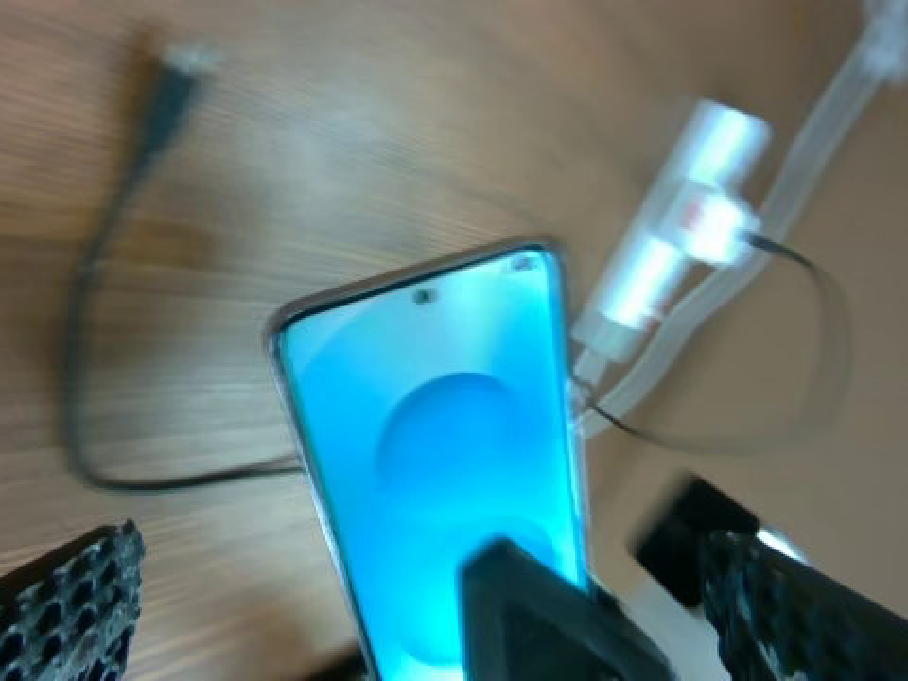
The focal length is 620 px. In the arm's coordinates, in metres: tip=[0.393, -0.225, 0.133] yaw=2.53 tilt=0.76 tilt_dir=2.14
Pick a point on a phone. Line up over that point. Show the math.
Phone: pixel (420, 352)
Spot straight below the gripper: (97, 203)
Offset right in the image: about 0.037 m
Offset up in the image: about -0.009 m
Image right, in the arm's axes = (cos(yaw), sin(yaw)) = (cos(2.53), sin(2.53)) = (-0.819, 0.574)
Image up, in the arm's axes = (-sin(yaw), cos(yaw)) = (-0.574, -0.819)
Move = offset right * image right + offset up * image up = 0.037 * (-0.819, 0.574) + (-0.009) * (-0.574, -0.819) = (-0.025, 0.029) m
New position = tip + move = (0.393, -0.225) + (-0.025, 0.029) = (0.368, -0.196) m
Distance to move = sqrt((-0.025)^2 + 0.029^2) = 0.038 m
Lined up before moving (within 0.02 m)? 0.038 >= 0.02, so no
